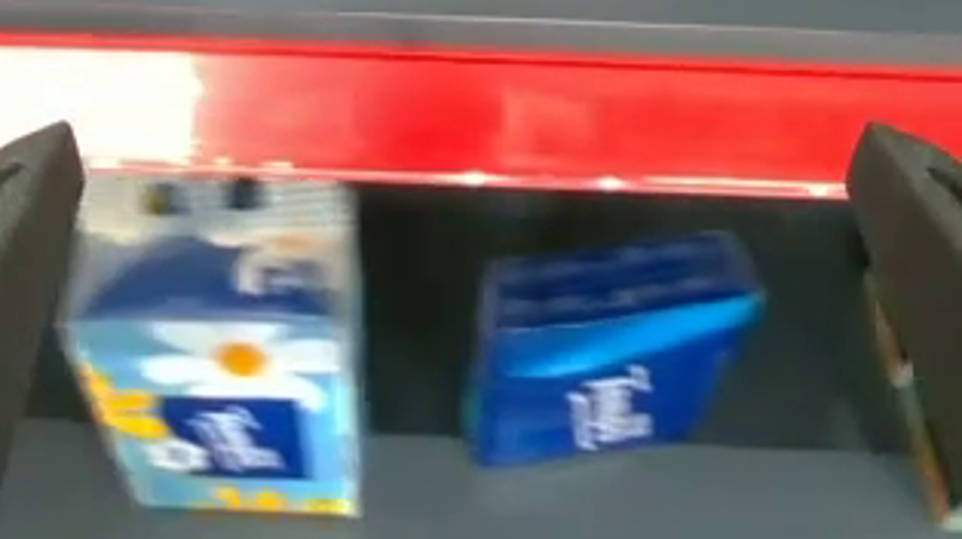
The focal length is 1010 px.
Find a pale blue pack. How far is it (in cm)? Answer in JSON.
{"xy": [212, 326], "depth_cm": 47.0}
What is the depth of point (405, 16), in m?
0.279
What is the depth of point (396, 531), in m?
0.608
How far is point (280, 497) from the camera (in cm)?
59.1
